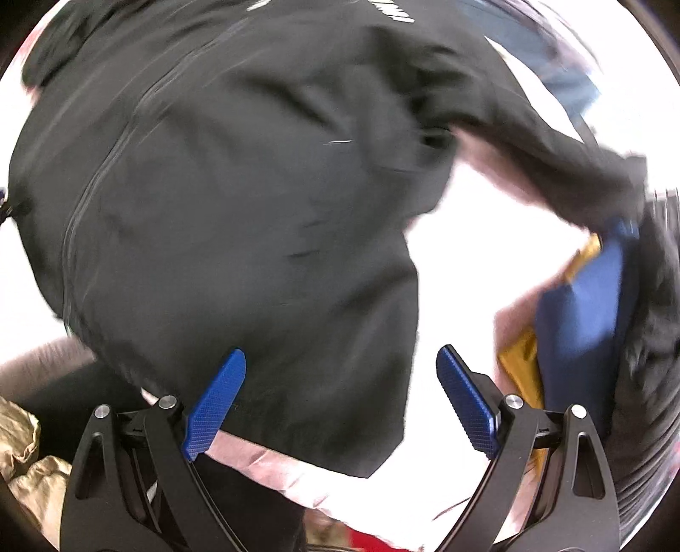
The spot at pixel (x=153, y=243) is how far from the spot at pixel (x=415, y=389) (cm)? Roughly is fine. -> Roughly 26 cm in a straight line.
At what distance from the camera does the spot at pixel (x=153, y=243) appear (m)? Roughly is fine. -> Somewhere near 0.16 m.
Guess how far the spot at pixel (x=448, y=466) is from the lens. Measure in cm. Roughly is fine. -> 22 cm from the camera.
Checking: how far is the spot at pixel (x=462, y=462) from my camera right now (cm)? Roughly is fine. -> Maybe 22 cm.
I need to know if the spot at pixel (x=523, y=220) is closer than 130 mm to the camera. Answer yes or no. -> No
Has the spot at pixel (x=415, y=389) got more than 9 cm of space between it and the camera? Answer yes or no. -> Yes
